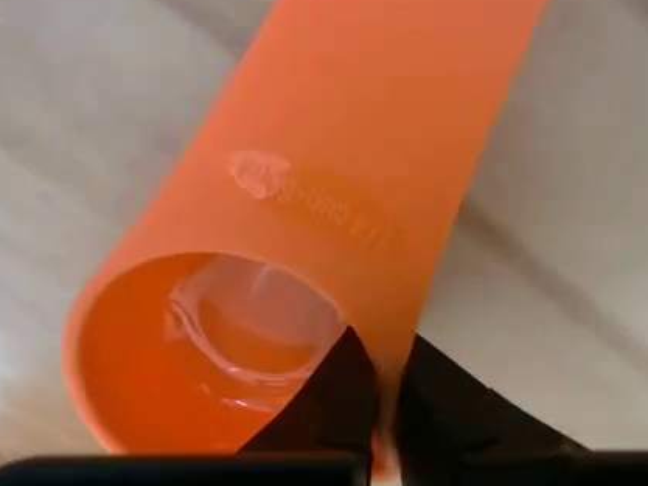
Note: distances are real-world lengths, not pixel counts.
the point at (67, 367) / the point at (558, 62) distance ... 0.101 meters.
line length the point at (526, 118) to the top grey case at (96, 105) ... No top grey case in this image.
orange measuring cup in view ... Yes.
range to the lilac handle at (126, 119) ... Can't see any lilac handle.
